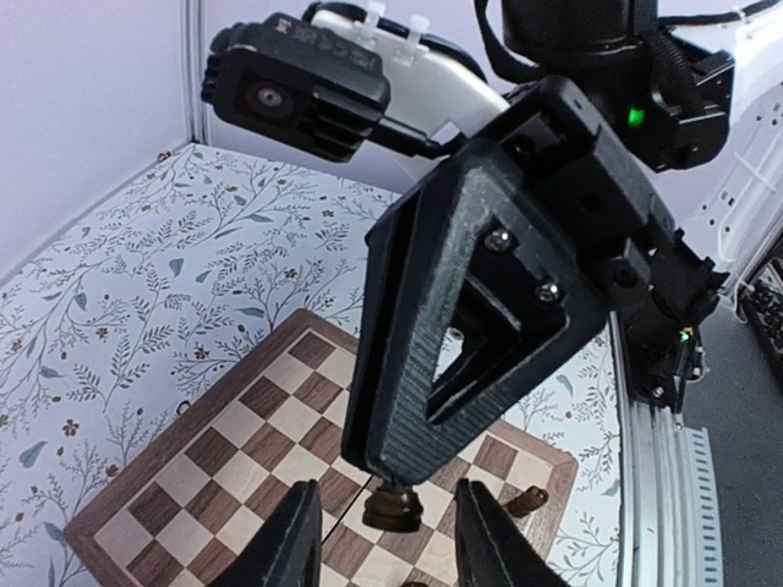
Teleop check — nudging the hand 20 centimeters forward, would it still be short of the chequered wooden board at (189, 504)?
No.

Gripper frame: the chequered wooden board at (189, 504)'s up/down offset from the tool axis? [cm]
Down: 14.7 centimeters.

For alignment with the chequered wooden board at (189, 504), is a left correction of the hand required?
Yes.

